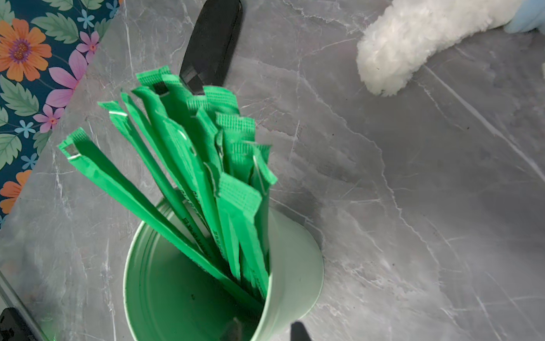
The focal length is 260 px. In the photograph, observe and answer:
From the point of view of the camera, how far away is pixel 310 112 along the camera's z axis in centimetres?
32.6

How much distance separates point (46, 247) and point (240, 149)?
1.655 feet

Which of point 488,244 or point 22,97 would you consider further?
point 22,97

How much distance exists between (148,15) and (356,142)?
44.8 centimetres

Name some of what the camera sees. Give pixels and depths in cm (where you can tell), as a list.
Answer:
- plush toy [417,33]: 24.1 cm
- storage container [292,268]
- straws [195,171]

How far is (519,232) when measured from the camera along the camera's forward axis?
0.756 feet

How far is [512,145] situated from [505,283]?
115mm

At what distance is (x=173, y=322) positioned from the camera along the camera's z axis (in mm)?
174

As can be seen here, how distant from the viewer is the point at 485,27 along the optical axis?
0.229 metres

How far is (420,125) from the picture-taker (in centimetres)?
28.1

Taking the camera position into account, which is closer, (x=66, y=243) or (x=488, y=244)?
(x=488, y=244)

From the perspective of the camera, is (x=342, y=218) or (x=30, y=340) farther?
(x=30, y=340)

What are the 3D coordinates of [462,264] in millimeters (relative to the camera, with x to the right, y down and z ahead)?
(165, 78, 235)

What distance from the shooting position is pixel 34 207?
453mm

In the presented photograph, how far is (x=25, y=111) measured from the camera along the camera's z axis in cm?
51.7

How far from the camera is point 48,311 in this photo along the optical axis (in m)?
0.374

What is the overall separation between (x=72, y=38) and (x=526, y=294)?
800mm

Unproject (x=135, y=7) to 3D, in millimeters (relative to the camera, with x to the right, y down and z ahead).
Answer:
(-267, -293, 510)
